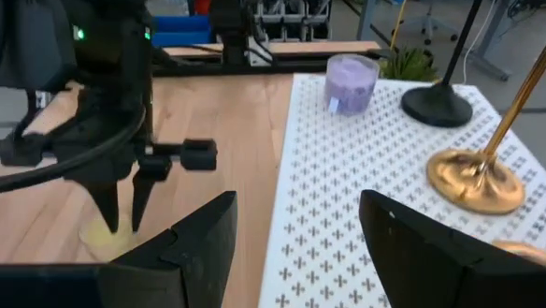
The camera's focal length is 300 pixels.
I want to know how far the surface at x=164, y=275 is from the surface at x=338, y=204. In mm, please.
Looks like 180 mm.
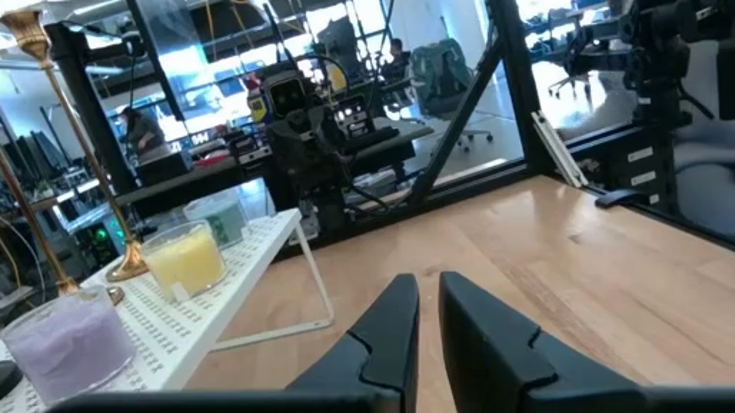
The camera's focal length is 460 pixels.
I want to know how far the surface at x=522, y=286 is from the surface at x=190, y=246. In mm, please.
Looks like 320 mm.
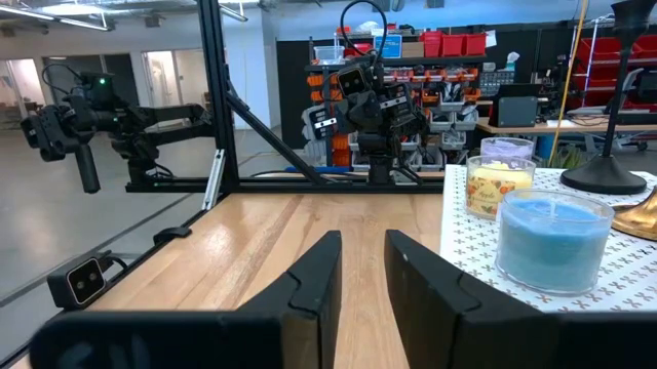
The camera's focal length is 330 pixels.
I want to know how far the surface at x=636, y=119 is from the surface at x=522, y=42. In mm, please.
Looks like 2022 mm.
